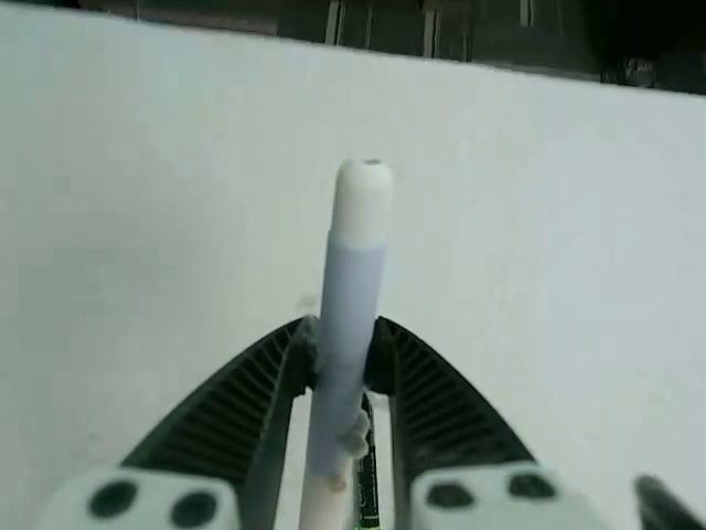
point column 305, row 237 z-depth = 31.9 centimeters
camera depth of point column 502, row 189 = 33.5 centimeters
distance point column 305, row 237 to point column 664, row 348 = 23.4 centimeters
